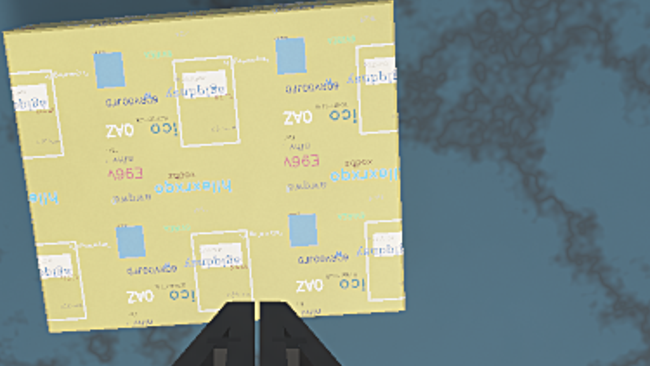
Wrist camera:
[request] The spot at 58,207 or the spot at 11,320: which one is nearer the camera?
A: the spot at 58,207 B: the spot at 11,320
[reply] A
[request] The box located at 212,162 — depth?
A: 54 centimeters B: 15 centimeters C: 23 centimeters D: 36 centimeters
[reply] C
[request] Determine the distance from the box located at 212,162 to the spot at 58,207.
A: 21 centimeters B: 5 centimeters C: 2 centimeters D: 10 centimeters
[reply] B
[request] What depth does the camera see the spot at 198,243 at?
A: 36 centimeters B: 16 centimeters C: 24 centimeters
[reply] C
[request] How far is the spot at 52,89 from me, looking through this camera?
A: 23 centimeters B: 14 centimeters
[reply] A
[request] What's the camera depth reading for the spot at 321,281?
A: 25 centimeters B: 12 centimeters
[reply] A
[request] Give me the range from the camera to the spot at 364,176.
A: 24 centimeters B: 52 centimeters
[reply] A
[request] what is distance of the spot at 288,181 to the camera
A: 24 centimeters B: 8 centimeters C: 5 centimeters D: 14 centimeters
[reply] A
